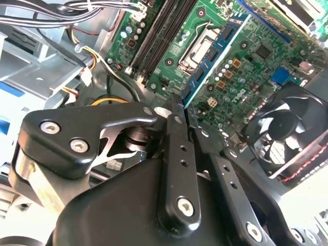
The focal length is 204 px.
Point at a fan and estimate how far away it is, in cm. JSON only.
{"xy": [287, 128], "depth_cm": 22.4}
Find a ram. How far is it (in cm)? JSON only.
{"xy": [213, 58], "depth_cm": 15.1}
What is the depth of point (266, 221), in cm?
9.1
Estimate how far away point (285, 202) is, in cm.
9.6
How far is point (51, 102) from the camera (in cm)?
23.4
